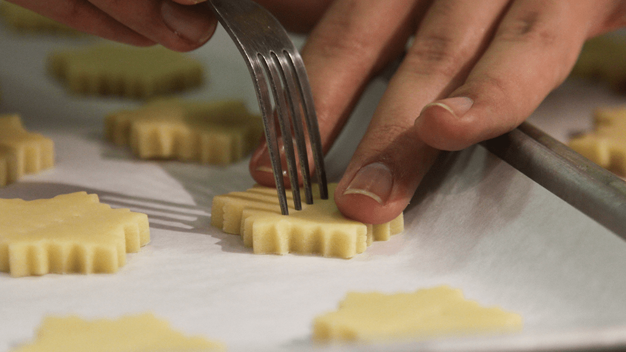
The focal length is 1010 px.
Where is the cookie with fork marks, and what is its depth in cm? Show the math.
Position in the image: (295, 225)
Endpoints: (211, 212), (400, 231)
Size in pixels = √((400 − 211)² + (231 − 212)²) = 190 px
True size ≈ 5.6 cm
Distance from the camera = focal length × true size ÷ size in pixels = 1010 × 5.6 ÷ 190 = 29.8 cm
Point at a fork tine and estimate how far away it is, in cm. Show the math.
Position in the image: (269, 128)
Endpoints: (255, 60), (287, 214)
Size in pixels = √((287 − 255)² + (214 − 60)²) = 157 px
True size ≈ 4.7 cm
Distance from the camera = focal length × true size ÷ size in pixels = 1010 × 4.7 ÷ 157 = 30.2 cm
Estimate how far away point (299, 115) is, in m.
0.314
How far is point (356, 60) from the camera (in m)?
0.364
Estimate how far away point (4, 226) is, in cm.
29.0
